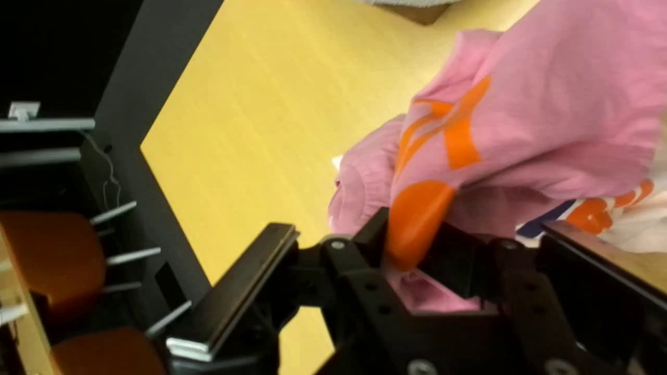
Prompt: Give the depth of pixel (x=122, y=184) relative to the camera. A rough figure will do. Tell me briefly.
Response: Around 322 centimeters.

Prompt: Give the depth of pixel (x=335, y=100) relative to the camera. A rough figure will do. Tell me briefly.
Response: Around 68 centimeters.

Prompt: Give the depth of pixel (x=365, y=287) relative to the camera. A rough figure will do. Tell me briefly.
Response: Around 10 centimeters.

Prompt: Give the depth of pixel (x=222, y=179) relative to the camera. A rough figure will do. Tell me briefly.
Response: Around 91 centimeters.

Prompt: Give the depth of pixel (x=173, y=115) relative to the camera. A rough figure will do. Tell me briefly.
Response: Around 99 centimeters.

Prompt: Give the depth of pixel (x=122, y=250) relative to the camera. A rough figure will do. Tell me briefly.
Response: Around 341 centimeters.

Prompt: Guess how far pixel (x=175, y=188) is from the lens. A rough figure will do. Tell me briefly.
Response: Close to 104 centimeters.

